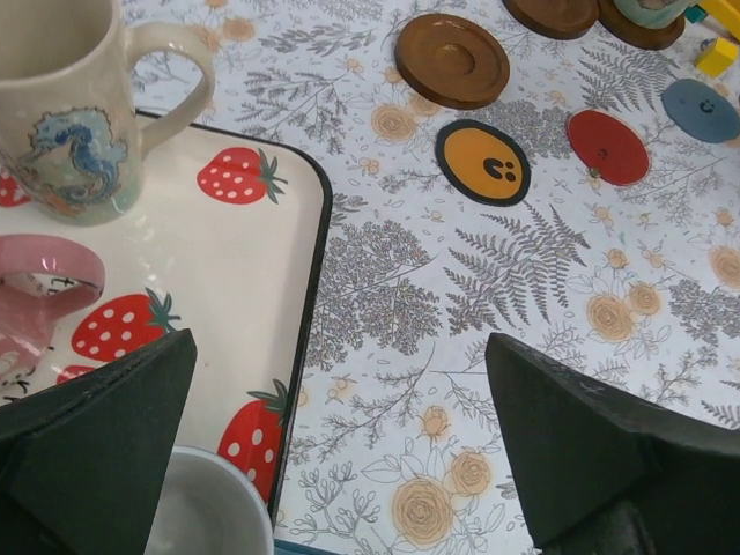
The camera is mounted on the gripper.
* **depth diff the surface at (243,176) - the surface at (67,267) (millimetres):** 154
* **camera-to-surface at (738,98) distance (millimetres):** 559
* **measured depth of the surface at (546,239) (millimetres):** 419
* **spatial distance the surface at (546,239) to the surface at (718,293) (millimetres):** 163
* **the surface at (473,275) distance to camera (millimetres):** 388
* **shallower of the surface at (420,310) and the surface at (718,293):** surface at (420,310)
